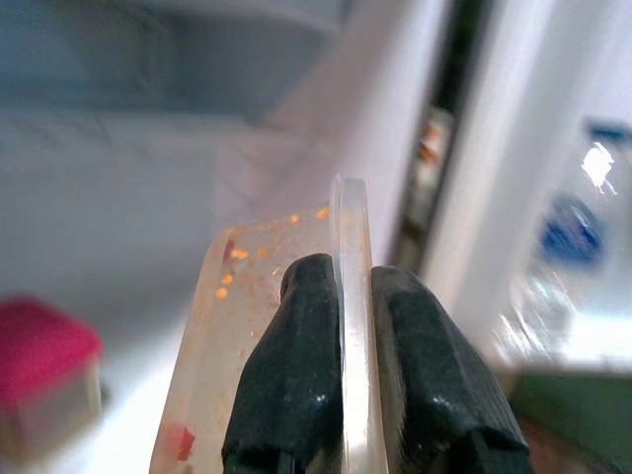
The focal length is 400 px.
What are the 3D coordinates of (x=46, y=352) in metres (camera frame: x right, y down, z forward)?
(-0.178, 0.074, 0.255)

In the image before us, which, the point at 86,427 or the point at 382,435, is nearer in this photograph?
the point at 382,435

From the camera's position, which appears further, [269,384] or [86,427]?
[86,427]

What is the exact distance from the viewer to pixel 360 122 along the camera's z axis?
1.374ft

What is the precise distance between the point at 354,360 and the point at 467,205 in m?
0.350

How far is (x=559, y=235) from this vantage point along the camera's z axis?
34.3 centimetres

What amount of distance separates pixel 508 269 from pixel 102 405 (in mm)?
354

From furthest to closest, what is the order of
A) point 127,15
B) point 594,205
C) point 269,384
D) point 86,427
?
point 127,15
point 594,205
point 86,427
point 269,384

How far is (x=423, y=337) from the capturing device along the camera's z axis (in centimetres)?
6.5

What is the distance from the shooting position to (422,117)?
387mm

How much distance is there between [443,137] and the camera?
0.384m

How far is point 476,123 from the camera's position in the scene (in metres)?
0.362

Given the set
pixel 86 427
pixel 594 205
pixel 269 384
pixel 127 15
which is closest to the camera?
pixel 269 384

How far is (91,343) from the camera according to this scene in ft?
0.878

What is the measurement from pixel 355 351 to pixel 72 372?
0.827 ft

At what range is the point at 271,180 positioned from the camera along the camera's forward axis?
502 mm

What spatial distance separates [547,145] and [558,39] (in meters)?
0.080

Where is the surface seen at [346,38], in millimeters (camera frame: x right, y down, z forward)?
(25, -202, 400)

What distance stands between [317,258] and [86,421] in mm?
272

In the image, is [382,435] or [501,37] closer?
[382,435]

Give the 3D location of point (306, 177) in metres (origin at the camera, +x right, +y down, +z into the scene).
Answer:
(-0.018, -0.071, 0.475)

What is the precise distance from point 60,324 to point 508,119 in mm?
388

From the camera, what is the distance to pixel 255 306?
0.427 ft
